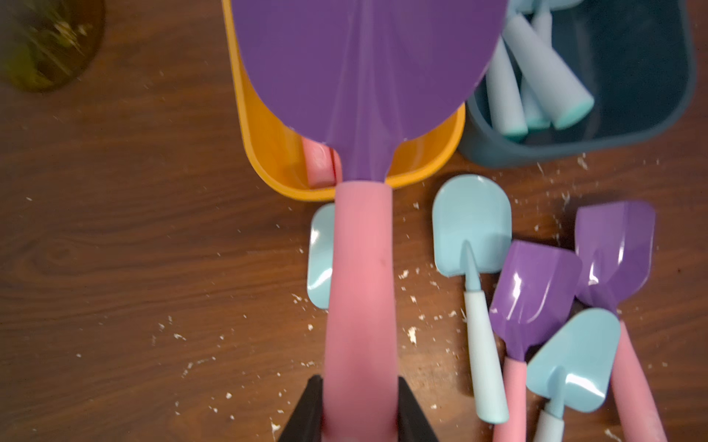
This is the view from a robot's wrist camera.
the spot at pixel 457,191 depth from viewpoint - 22.9cm
viewer distance to the spot at pixel 586,72 - 23.5cm
3D distance between the spot at pixel 586,72 and the spot at pixel 133,102 - 44.5cm
Euclidean the spot at pixel 457,191–the spot at pixel 163,233 - 28.7cm
the spot at pixel 76,333 observed depth - 24.5cm
the spot at pixel 163,233 observed depth - 24.5cm
